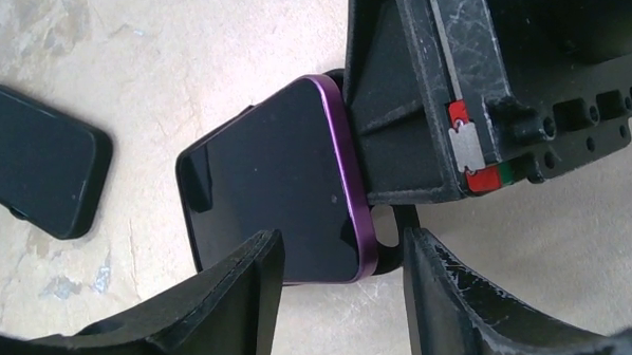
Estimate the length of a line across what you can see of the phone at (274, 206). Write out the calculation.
Real span ≈ 6.9 cm
Endpoints: (250, 107), (294, 283)
Span in the image = √((294 - 250)² + (283 - 107)²) = 181 px
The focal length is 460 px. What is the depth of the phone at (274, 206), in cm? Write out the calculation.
Distance from the camera = focal length × real span / span in the image = 460 × 6.9 / 181 = 17.5 cm
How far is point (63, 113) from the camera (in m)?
0.301
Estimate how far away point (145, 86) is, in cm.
28.6
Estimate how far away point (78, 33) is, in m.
0.314
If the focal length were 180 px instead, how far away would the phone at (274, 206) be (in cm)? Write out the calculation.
Distance from the camera = focal length × real span / span in the image = 180 × 6.9 / 181 = 6.9 cm
